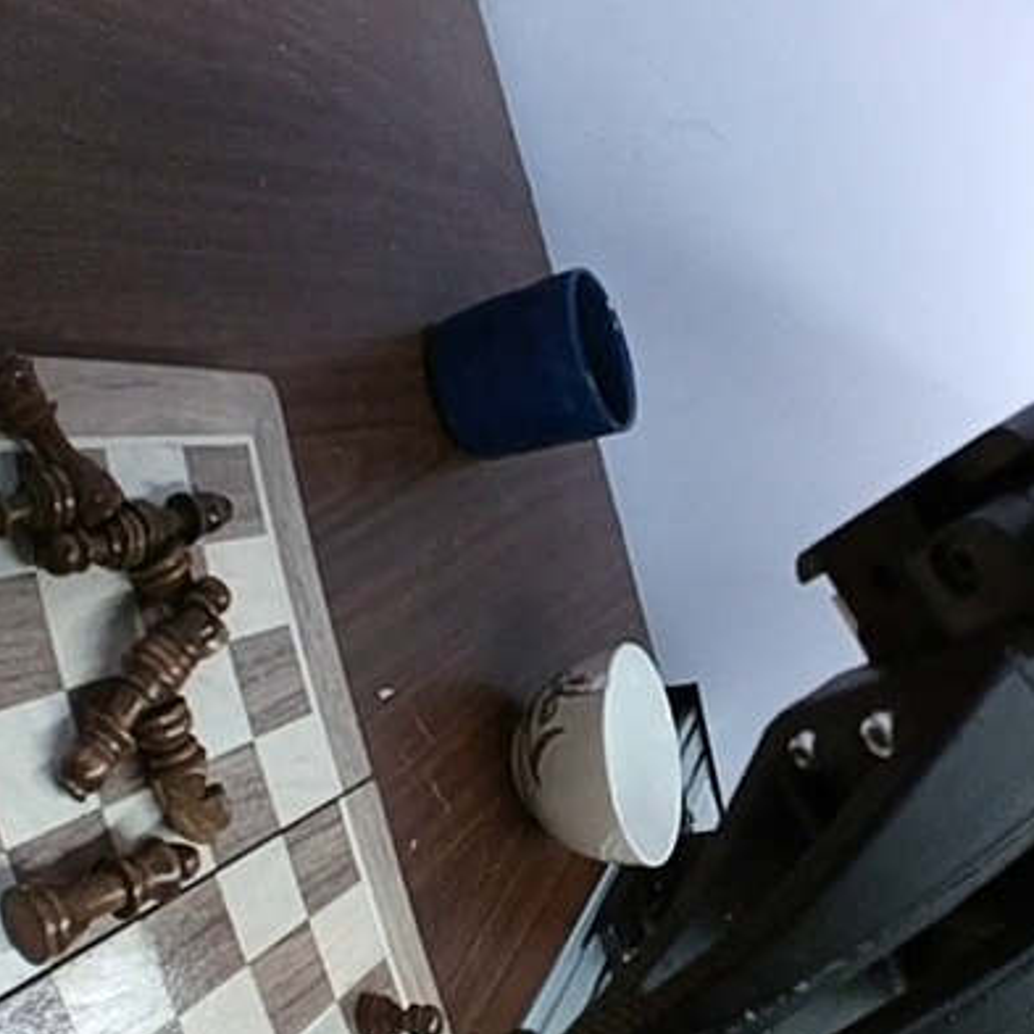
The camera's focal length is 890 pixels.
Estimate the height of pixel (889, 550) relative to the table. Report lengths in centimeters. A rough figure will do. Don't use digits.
Twenty-one centimetres.
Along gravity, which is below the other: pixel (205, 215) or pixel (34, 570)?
Pixel (205, 215).
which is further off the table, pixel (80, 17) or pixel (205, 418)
Pixel (205, 418).
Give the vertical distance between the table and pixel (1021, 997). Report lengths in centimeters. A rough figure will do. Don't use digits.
Twenty-two centimetres.
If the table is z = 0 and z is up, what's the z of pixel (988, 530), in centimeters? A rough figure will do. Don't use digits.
Twenty-two centimetres.
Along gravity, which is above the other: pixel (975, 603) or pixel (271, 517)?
Pixel (975, 603).
